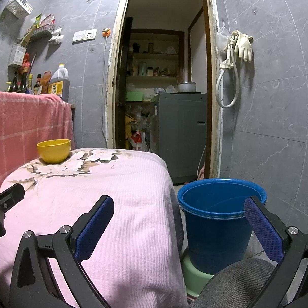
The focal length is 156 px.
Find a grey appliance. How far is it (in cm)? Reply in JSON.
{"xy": [182, 134], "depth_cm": 135.8}
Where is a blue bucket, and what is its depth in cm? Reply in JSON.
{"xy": [220, 222], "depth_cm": 31.9}
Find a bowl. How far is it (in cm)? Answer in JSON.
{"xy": [53, 150], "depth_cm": 37.8}
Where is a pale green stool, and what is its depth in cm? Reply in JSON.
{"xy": [195, 277], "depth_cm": 39.3}
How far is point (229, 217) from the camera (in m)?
0.309
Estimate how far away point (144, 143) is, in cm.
184.4
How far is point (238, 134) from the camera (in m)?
0.983
